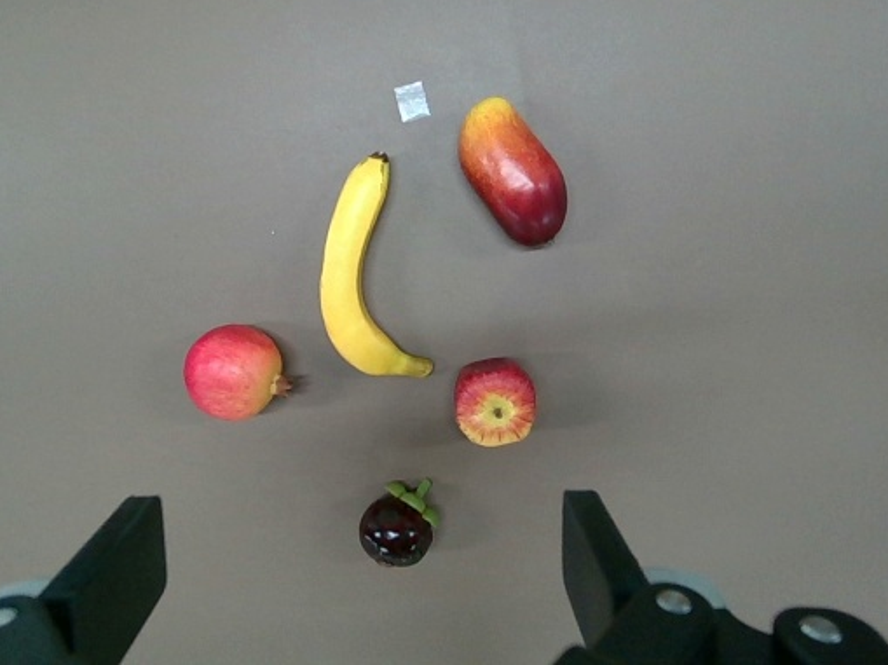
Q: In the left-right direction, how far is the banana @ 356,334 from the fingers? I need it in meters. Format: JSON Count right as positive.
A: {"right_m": -0.034}
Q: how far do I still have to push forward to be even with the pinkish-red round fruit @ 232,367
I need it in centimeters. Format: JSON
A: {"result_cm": 36.0}
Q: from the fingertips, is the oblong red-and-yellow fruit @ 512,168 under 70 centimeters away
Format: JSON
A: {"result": true}
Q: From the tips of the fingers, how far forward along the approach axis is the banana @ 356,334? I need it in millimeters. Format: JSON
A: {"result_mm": 387}
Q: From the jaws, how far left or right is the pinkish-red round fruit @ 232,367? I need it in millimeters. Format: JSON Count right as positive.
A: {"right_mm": -129}
